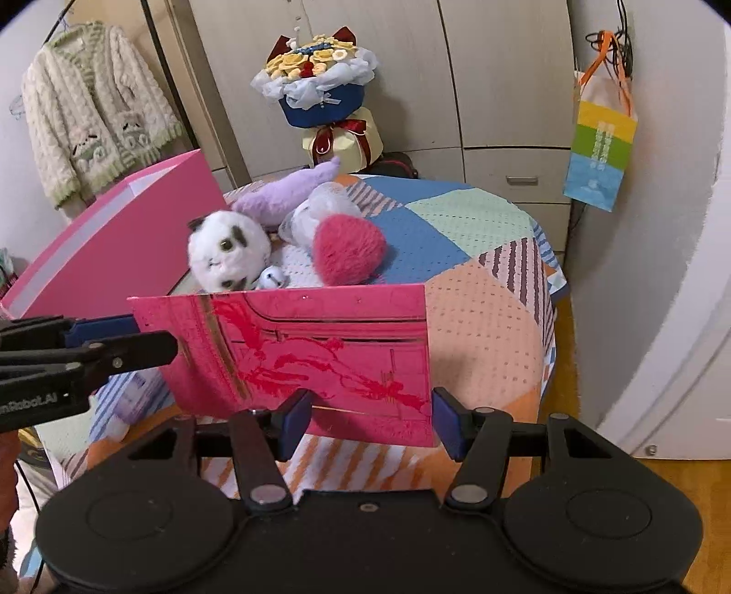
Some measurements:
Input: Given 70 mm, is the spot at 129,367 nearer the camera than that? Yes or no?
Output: No
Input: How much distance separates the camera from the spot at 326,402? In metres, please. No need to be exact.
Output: Around 0.16 m
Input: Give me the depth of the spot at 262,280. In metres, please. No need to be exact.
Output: Around 0.28 m
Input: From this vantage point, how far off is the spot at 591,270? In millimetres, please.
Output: Around 812 mm
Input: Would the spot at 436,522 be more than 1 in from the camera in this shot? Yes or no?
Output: Yes
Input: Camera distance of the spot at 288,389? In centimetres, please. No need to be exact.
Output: Around 17 cm
